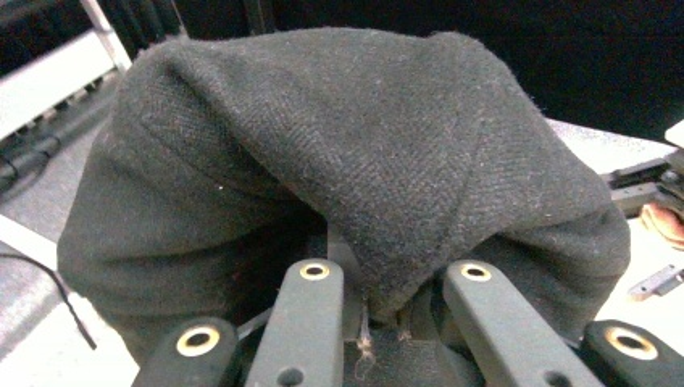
Question: What's the camera's distance to the spot at pixel (x=18, y=332)?
(a) 1043 mm
(b) 2150 mm
Answer: (a) 1043 mm

Question: What's the camera's distance to the spot at pixel (x=557, y=352)?
(a) 6 mm
(b) 12 mm
(c) 25 mm
(d) 52 mm
Answer: (d) 52 mm

Question: What's the camera's distance to the spot at pixel (x=91, y=142)?
(a) 823 mm
(b) 1573 mm
Answer: (b) 1573 mm

